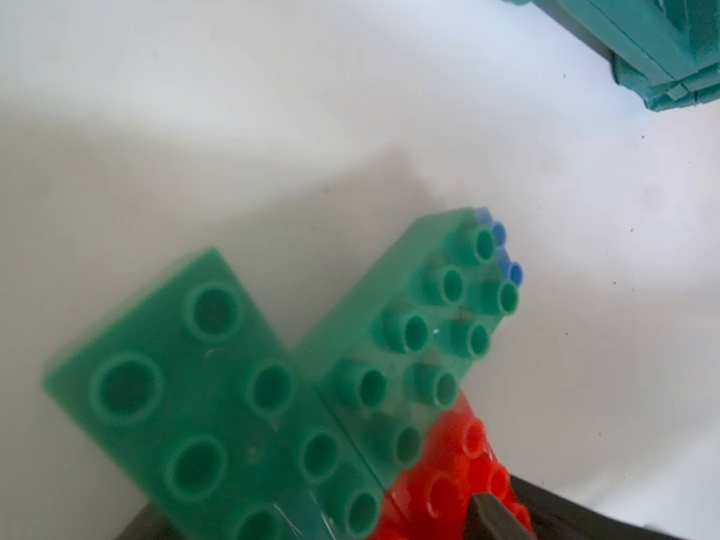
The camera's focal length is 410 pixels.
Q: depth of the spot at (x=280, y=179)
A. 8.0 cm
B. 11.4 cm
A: B.
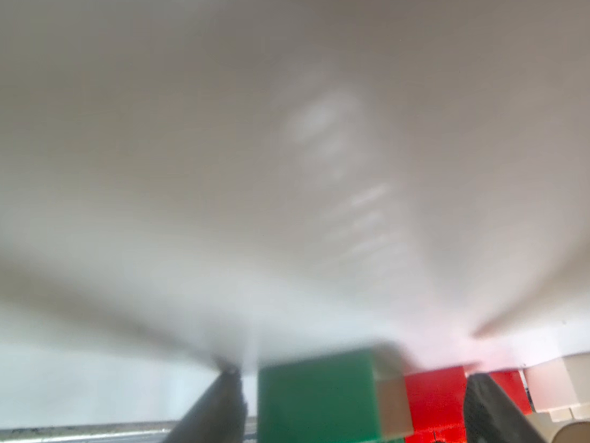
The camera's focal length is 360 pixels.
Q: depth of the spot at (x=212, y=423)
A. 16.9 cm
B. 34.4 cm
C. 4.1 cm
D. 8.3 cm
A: D.
